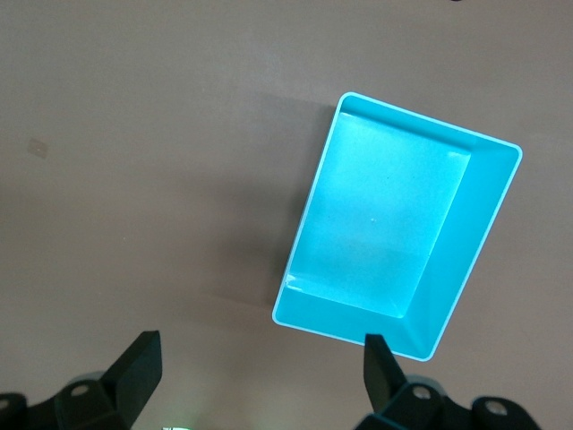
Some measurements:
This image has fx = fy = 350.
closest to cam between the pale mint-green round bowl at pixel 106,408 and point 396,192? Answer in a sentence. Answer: I can't find the pale mint-green round bowl in this picture.
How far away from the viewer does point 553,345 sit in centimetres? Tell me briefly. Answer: Looks like 61.0 centimeters.
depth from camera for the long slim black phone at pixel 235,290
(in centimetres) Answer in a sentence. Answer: This image doesn't seem to have a long slim black phone in it.
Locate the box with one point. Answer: 479,242
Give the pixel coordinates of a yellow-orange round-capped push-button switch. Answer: I'd need a view that shows the yellow-orange round-capped push-button switch, and this one doesn't.
